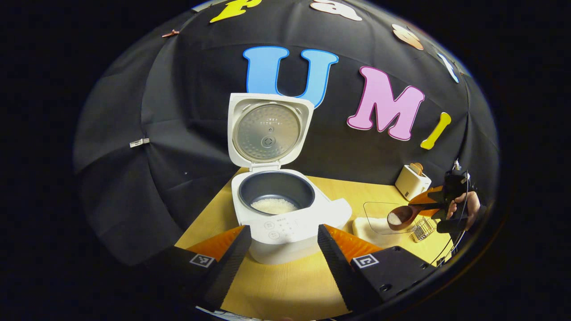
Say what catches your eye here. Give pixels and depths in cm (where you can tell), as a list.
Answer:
- dark inner pot [270,193]: 48.6 cm
- rice cooker [285,214]: 23.8 cm
- wooden spoon [401,217]
- clear rice container [379,216]
- pale wooden desk [285,290]

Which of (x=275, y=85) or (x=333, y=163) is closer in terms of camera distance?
(x=275, y=85)

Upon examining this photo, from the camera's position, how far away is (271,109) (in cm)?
35.5

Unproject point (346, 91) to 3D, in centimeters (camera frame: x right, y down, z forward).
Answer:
(22.3, -30.2, 42.8)

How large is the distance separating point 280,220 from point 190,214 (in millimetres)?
734

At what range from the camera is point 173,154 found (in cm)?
53.8

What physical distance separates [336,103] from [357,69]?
183 millimetres

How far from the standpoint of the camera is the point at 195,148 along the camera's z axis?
0.608 metres

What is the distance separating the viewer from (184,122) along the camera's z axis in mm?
534

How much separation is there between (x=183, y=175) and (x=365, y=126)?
90.3 cm

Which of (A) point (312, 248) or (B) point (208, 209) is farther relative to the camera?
(B) point (208, 209)

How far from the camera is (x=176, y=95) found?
0.439m

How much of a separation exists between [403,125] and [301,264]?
2.339ft

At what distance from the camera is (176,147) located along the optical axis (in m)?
0.539

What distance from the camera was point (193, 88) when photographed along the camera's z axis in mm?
445

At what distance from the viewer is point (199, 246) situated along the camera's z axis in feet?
0.273

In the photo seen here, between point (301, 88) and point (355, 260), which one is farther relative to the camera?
point (301, 88)

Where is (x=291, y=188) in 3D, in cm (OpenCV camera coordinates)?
(2.0, 9.4, 46.9)
